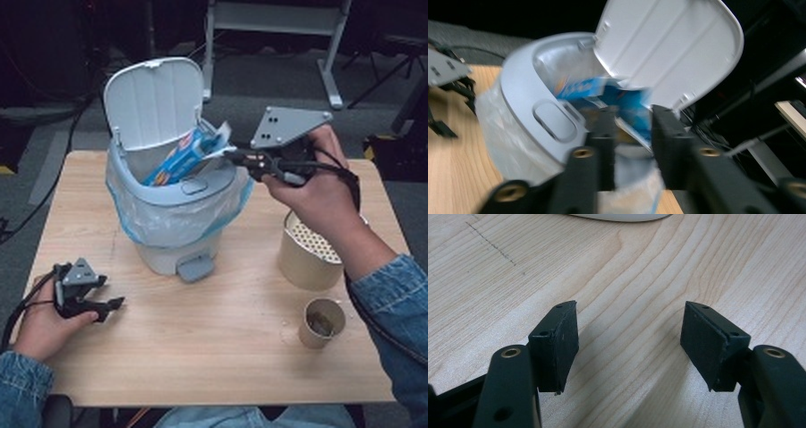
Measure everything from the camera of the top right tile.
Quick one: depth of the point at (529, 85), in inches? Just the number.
6.7
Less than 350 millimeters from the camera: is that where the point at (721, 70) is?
yes
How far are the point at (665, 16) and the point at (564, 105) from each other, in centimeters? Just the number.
15.8
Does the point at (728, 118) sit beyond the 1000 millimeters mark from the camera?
yes
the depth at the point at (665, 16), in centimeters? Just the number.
22.7
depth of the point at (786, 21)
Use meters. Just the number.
1.536
